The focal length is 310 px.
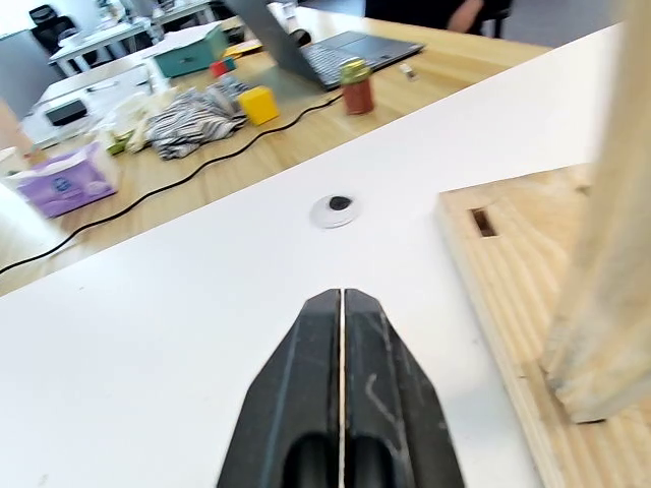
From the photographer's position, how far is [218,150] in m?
0.560

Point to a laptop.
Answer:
(346,46)

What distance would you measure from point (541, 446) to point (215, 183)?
497mm

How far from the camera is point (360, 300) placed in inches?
3.21

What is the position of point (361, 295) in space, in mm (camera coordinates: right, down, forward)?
(7, 8, 84)

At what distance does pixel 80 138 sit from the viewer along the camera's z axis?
739mm

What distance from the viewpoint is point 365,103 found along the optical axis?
517 mm

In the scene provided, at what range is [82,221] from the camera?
498mm

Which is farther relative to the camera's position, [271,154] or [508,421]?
[271,154]

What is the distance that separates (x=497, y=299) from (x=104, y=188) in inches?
24.40

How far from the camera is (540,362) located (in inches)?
6.94

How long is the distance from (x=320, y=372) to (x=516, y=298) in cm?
18.9

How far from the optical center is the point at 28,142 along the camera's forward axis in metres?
0.672

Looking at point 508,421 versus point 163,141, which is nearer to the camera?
point 508,421

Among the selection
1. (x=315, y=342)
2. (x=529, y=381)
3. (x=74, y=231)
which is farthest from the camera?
(x=74, y=231)

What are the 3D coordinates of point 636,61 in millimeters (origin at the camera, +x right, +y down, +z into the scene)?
(72, -50, 72)

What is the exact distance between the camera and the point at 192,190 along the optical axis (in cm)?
48.7

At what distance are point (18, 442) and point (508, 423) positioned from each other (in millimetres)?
381
